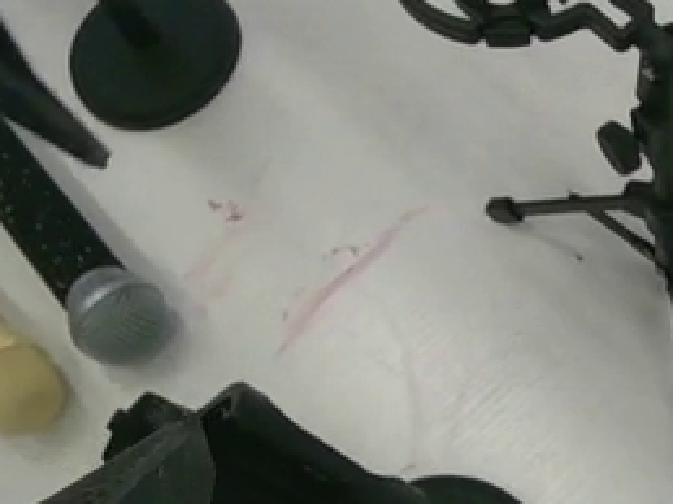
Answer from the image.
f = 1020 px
Q1. Determine whether the spot at [133, 237] or the spot at [476, 35] is closer to the camera.
(A) the spot at [133, 237]
(B) the spot at [476, 35]
A1. B

Q2. Give the depth of the spot at [430, 393] relative to the camera.
(A) 103 centimeters
(B) 74 centimeters
(C) 53 centimeters
(D) 38 centimeters
A2. C

Q3. For this photo, is the spot at [19, 120] or the spot at [627, 157] closer to the camera?
(A) the spot at [19, 120]
(B) the spot at [627, 157]
A3. A

Q4. Please give distance of the spot at [133, 237] from the spot at [513, 492].
(A) 27 centimeters
(B) 118 centimeters
(C) 57 centimeters
A4. A

Q5. From where this photo was taken, how far away is the spot at [513, 492]?
(A) 49 centimeters
(B) 95 centimeters
A5. A

